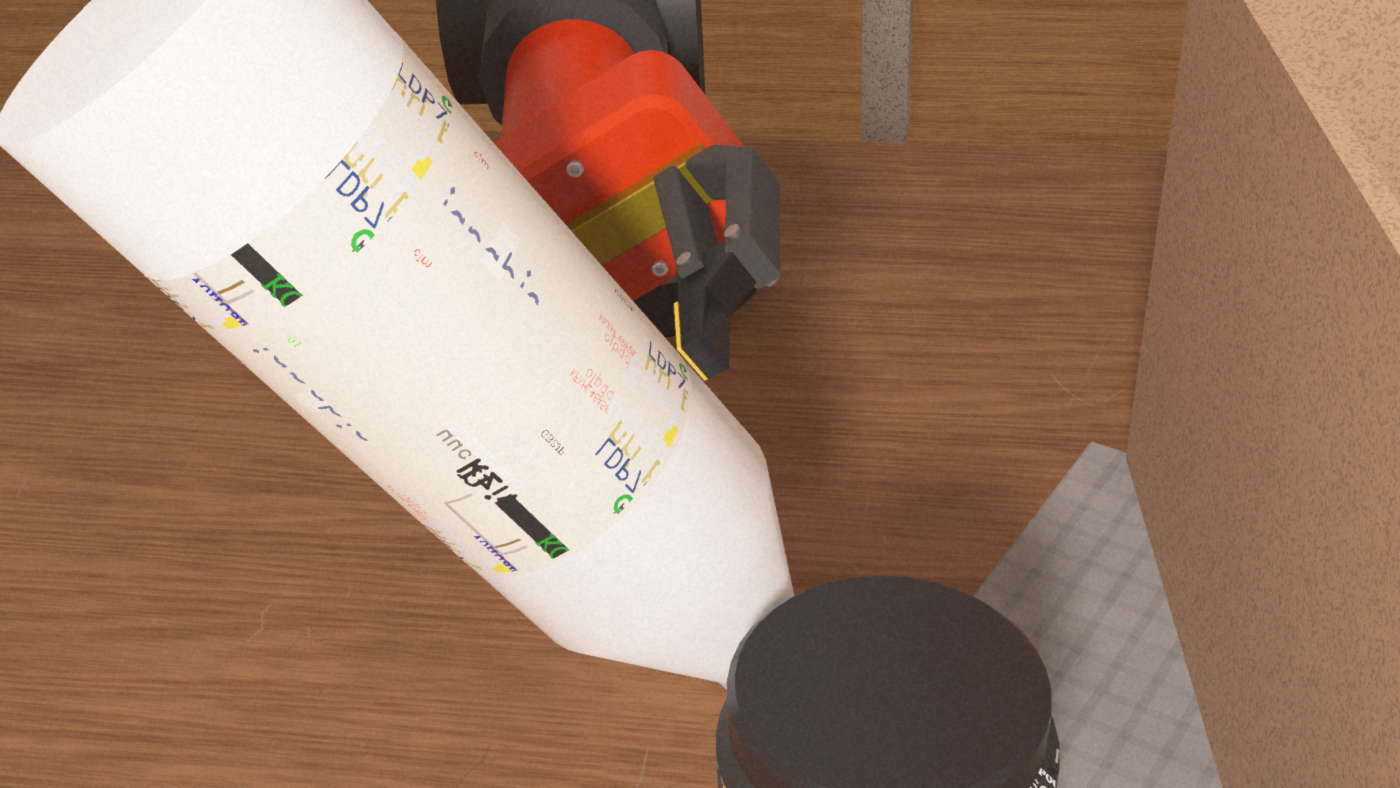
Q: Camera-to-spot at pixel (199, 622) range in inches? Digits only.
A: 23.9
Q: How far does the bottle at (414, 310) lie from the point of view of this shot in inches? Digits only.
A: 13.6
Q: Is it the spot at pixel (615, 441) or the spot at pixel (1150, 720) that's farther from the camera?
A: spot at pixel (1150, 720)
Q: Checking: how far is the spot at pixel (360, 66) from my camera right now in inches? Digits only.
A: 13.1
